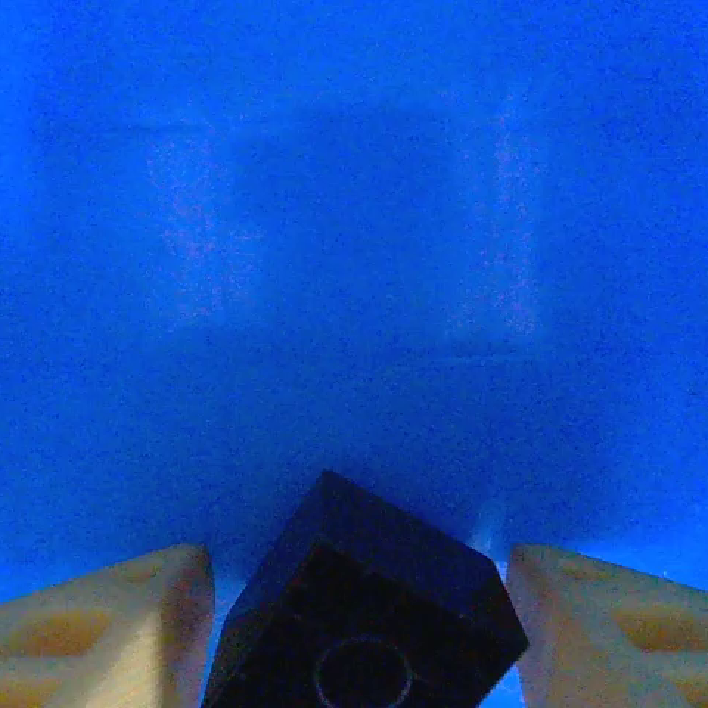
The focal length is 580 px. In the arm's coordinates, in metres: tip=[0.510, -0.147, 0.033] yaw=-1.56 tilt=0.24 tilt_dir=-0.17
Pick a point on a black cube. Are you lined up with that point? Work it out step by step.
Black cube: at (368, 611)
Spot straight below the gripper: (359, 575)
Gap right in the picture ≈ 0.000 m
Gap up in the picture ≈ 0.007 m, ignoring height (the point only appears below the landing spot because of the viewpoint)
Picture right, in the arm's axes = (cos(yaw), sin(yaw)) = (cos(-1.56), sin(-1.56)) = (0.011, -1.000)
Picture up, in the arm's axes = (-sin(yaw), cos(yaw)) = (1.000, 0.011)
Move = gap right × picture right + gap up × picture up = 0.000 × (0.011, -1.000) + 0.007 × (1.000, 0.011) = (0.007, 0.000) m
Target = tip + move = (0.510, -0.147) + (0.007, 0.000) = (0.517, -0.147) m
Distance to move = √(0.007² + 0.000²) = 0.007 m
Lined up (within 0.02 m)? 0.007 < 0.02, so yes
